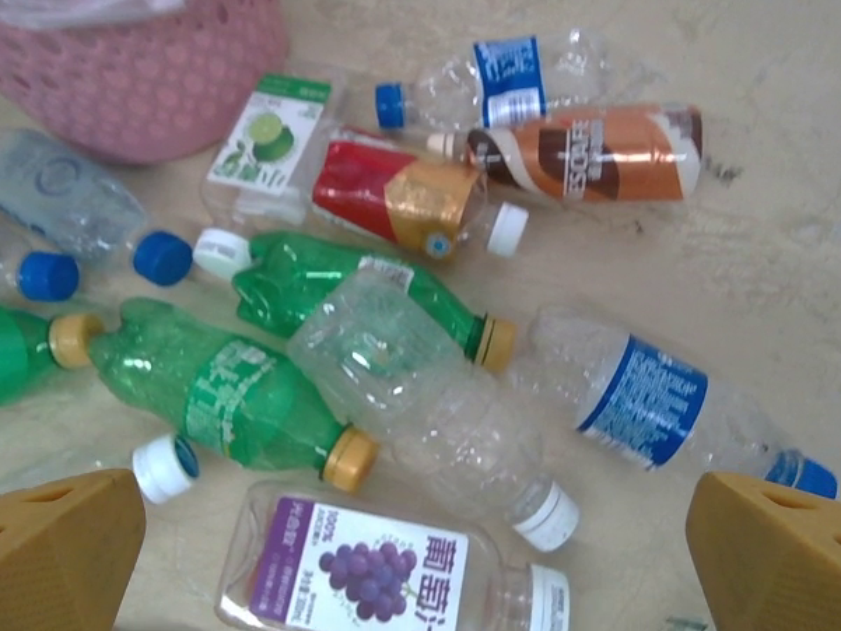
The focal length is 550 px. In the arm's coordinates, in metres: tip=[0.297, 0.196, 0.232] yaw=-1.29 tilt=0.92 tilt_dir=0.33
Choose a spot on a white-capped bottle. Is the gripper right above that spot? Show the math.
White-capped bottle: pixel (381, 361)
Where the gripper would land: (439, 539)
Offset right in the image ≈ -0.024 m
Offset up in the image ≈ 0.071 m
Image right, in the arm's axes = (cos(yaw), sin(yaw)) = (cos(-1.29), sin(-1.29)) = (0.277, -0.961)
Image up, in the arm's axes = (-sin(yaw), cos(yaw)) = (0.961, 0.277)
Move = offset right × image right + offset up × image up = -0.024 × (0.277, -0.961) + 0.071 × (0.961, 0.277) = (0.062, 0.043) m
Target = tip + move = (0.297, 0.196) + (0.062, 0.043) = (0.359, 0.239) m
Length of the move = √(0.062² + 0.043²) = 0.075 m
Lined up (within 0.02 m)? 0.075 ≥ 0.02, so no
